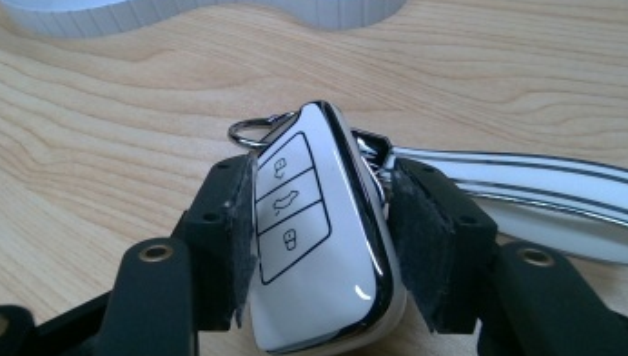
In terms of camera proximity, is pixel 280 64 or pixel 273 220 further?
pixel 280 64

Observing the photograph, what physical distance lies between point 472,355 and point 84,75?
0.620 feet

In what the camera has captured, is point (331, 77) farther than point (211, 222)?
Yes

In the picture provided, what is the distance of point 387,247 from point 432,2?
0.14 meters

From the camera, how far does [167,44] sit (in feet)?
0.60

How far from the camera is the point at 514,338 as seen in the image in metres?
0.06

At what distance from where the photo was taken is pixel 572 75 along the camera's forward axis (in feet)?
0.49

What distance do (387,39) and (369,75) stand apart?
0.076ft

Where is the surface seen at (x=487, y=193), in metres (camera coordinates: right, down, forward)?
(0.046, 0.004, 0.108)

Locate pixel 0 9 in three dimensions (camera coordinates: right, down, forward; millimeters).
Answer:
(-184, -99, 218)

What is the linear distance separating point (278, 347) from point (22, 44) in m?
0.21

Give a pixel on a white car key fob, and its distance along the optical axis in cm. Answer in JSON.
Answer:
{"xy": [323, 238], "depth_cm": 9.3}

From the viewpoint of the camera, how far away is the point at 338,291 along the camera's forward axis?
0.09m

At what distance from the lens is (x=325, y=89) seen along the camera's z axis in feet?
0.51

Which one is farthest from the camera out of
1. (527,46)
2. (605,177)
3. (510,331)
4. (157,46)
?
(157,46)

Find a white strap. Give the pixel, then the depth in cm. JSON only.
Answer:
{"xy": [541, 197], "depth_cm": 10.2}

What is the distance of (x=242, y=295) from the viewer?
8.6cm

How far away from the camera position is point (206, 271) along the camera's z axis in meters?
0.07

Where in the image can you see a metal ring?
[256, 124]

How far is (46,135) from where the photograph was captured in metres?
0.16
